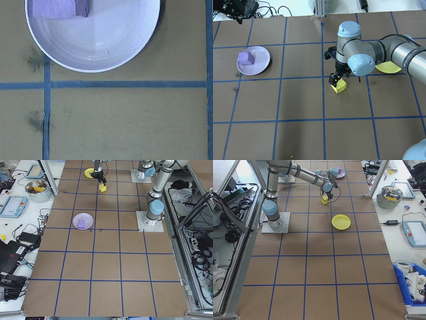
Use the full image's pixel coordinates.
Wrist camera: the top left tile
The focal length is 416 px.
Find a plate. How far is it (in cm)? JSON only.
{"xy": [119, 27], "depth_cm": 61.0}
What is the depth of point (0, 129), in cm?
62.3
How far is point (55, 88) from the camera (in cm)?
61.8
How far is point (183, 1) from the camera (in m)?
0.604
